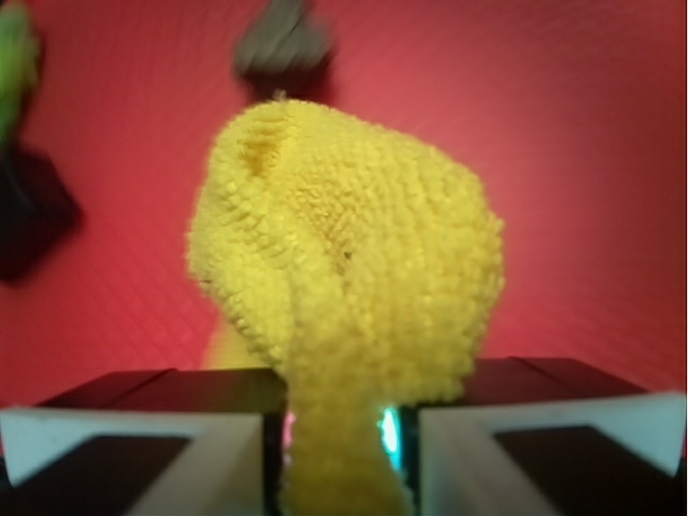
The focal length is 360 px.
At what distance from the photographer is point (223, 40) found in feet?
0.502

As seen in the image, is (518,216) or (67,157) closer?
(518,216)

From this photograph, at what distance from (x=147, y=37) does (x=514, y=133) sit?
0.170m

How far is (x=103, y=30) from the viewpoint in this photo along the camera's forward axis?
166mm

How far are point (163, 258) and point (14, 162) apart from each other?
77 millimetres

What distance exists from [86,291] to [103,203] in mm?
39

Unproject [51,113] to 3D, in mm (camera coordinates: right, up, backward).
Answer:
(-138, 75, -164)

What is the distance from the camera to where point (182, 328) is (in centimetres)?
13.7

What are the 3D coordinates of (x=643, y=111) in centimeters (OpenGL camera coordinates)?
(12.0, 5.8, -12.1)

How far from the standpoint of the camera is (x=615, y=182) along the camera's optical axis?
4.74 inches

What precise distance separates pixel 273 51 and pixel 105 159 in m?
0.092

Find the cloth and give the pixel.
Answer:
(344,268)

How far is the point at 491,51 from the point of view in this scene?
0.133 m

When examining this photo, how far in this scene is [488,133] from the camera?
5.11 inches

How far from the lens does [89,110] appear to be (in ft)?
0.525

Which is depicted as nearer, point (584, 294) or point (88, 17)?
point (584, 294)

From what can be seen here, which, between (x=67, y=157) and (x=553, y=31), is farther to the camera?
(x=67, y=157)

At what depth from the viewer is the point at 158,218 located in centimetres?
14.6
